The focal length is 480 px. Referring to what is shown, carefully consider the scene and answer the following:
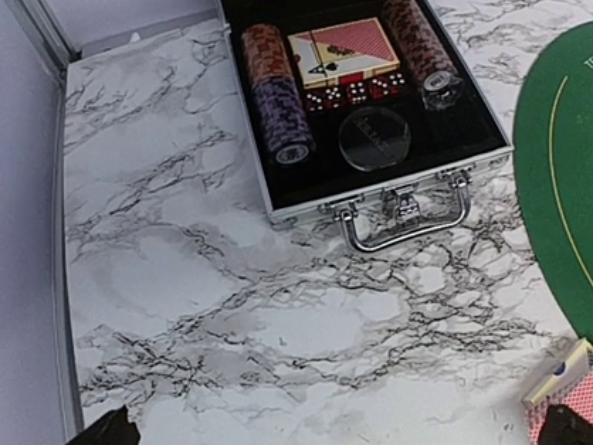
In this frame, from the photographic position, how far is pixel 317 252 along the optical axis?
1.226 ft

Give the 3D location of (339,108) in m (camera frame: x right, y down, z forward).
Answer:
(0.037, -0.099, 0.408)

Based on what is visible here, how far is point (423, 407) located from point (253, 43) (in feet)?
1.104

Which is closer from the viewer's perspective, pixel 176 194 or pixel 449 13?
pixel 176 194

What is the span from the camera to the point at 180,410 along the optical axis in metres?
0.335

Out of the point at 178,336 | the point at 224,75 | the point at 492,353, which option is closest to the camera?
the point at 492,353

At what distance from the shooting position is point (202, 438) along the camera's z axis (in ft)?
1.067

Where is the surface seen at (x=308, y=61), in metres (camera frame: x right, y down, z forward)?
(0.010, -0.146, 0.418)

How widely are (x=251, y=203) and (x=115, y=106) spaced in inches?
7.33

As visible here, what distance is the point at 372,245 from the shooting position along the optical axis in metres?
0.365

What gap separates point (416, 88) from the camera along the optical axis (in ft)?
1.322

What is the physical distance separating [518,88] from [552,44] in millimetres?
84

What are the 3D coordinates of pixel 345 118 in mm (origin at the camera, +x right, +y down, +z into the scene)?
(42, -90, 406)

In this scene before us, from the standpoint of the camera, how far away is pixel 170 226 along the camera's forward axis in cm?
39.5

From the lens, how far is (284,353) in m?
0.346

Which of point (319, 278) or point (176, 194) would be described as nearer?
point (319, 278)

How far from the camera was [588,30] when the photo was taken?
44.4cm

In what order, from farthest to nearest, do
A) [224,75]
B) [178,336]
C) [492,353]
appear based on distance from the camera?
[224,75] > [178,336] > [492,353]

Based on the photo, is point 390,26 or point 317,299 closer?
point 317,299

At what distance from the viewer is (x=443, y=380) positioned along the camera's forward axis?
1.067 ft

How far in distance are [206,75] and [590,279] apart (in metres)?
0.401

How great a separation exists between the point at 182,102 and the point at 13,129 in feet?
0.556

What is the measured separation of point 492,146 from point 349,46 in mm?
163
